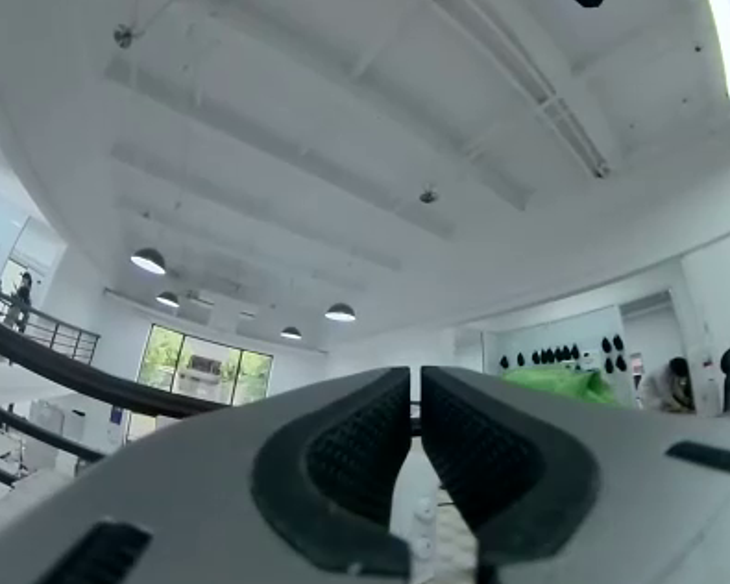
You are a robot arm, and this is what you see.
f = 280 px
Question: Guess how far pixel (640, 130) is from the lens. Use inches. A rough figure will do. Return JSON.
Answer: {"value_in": 72}

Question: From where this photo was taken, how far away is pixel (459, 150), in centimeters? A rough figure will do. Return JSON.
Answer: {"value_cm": 281}

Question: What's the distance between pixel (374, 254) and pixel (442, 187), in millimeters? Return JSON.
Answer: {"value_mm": 1968}

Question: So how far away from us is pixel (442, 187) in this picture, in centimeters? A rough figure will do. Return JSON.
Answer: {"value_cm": 344}

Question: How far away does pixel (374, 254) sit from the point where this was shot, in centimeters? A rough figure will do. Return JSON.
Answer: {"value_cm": 506}

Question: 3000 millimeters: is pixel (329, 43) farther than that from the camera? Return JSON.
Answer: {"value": false}

